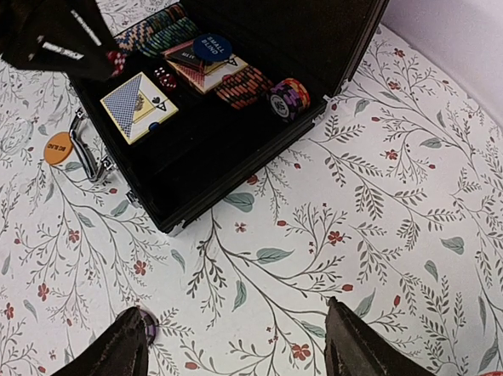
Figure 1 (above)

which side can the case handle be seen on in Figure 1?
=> left
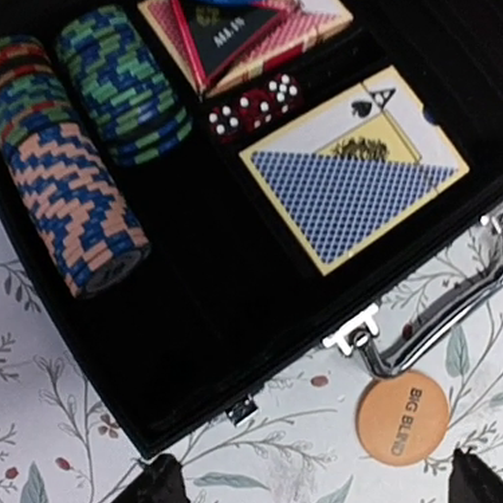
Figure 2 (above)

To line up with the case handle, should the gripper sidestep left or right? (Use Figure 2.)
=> right
